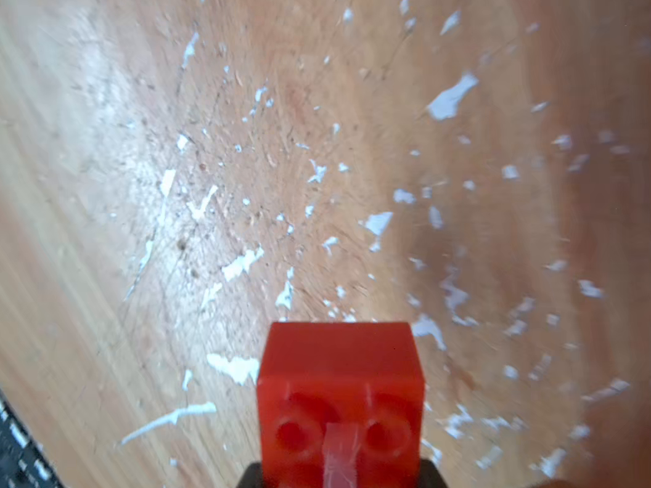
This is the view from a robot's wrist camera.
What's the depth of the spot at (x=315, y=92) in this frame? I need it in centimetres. 15.8
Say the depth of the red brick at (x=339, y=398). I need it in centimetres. 8.1
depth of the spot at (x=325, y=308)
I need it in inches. 7.2
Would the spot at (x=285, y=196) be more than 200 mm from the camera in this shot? no
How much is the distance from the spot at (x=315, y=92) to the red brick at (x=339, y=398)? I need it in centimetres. 11.2
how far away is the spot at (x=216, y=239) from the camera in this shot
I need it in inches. 6.9
